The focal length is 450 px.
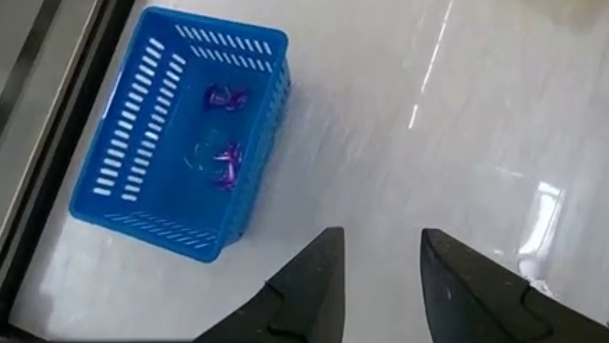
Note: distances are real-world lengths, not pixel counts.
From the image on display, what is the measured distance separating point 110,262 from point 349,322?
18.9 centimetres

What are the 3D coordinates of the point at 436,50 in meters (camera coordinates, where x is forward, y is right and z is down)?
(0.317, 0.096, -0.087)

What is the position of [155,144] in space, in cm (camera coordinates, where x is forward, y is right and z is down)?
(35.5, -11.3, -2.1)

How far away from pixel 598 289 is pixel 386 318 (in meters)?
0.133

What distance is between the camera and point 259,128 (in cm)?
28.3

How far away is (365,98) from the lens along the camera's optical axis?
0.326 meters

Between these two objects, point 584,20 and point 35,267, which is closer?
point 584,20

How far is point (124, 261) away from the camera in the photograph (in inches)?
13.99

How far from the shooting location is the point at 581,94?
11.19 inches

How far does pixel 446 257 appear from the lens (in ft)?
0.282

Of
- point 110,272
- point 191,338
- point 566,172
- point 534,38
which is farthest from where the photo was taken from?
point 110,272

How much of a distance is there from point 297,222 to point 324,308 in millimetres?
255

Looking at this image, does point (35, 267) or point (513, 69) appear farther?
point (35, 267)

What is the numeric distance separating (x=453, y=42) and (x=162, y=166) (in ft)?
0.774

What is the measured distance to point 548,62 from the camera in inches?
11.57

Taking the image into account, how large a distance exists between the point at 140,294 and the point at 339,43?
0.240 meters

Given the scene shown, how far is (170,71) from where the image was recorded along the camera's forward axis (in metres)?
0.353

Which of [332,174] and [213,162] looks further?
[213,162]

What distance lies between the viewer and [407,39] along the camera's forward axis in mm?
325

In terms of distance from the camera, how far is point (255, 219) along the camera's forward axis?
0.332 m

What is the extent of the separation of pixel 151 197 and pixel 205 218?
0.048m

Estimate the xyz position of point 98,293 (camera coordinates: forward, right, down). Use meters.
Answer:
(0.356, -0.156, 0.093)

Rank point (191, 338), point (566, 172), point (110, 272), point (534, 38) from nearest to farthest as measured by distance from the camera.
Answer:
point (566, 172), point (534, 38), point (191, 338), point (110, 272)
